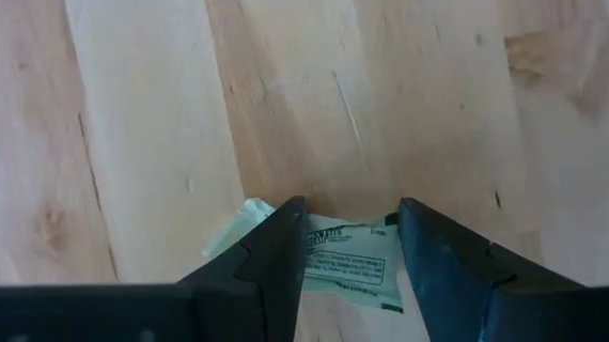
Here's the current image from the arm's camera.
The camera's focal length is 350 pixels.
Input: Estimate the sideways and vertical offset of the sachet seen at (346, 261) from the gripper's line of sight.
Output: Shift 3 mm left and 12 mm down.
